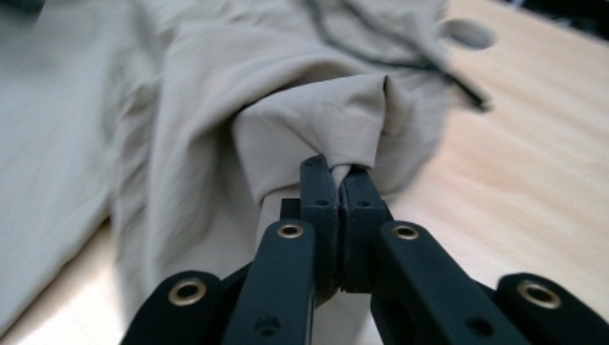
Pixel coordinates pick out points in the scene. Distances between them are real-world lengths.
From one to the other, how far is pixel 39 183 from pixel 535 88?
366 mm

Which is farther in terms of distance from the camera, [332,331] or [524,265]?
[524,265]

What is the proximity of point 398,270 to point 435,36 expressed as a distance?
0.884ft

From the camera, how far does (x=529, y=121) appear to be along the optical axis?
23.8 cm

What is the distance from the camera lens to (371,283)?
0.262 feet

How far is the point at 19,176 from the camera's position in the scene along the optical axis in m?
0.184

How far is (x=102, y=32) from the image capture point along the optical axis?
0.848 ft

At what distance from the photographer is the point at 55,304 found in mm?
148

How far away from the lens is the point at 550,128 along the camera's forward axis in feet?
0.772

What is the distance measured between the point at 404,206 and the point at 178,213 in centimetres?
12.9

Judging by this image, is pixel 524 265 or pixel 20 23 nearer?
pixel 524 265

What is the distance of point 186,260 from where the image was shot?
0.157 metres

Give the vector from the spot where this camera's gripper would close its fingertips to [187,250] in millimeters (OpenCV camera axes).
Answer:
(-68, 34, 47)

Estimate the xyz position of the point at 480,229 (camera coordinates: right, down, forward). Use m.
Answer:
(0.105, 0.034, 0.185)

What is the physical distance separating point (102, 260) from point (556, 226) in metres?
0.261

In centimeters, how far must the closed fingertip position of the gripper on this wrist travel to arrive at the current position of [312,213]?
3.3

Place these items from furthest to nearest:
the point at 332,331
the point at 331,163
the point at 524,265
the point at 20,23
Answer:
the point at 20,23 > the point at 524,265 > the point at 332,331 > the point at 331,163

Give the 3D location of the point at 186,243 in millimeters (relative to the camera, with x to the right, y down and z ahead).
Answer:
(-60, 36, 159)

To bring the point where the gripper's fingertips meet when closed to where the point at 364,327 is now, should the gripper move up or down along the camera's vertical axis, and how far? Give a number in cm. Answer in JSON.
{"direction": "down", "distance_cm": 6.6}

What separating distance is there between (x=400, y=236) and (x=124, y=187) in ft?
0.528

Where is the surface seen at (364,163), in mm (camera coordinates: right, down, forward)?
(21, -3, 107)

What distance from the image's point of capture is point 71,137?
0.655 feet

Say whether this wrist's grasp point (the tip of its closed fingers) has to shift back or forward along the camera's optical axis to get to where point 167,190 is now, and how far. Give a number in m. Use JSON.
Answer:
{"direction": "forward", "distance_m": 0.044}

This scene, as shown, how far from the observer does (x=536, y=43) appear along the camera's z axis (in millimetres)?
296

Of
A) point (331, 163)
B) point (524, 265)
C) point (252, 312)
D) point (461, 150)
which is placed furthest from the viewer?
point (461, 150)

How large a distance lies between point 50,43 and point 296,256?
29.6 cm
